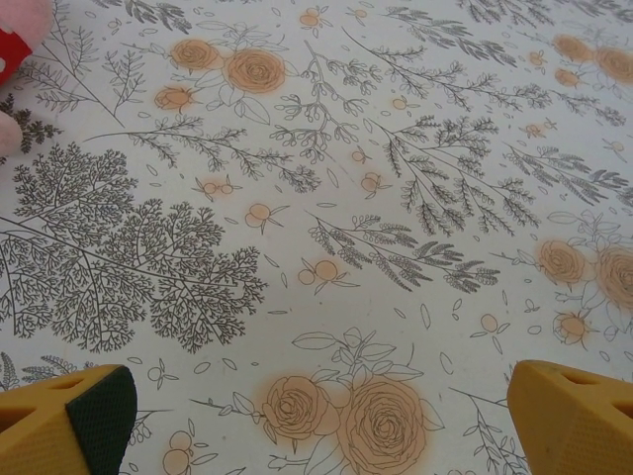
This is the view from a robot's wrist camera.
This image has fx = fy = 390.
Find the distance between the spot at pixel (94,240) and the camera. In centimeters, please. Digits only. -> 19.2
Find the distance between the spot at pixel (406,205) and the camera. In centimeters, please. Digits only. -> 22.7
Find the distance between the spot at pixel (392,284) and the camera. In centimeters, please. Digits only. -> 20.6
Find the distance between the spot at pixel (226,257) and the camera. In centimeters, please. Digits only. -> 19.8
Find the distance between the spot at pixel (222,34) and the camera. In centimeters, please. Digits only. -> 26.3
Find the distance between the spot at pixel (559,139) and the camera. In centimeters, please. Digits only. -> 26.9
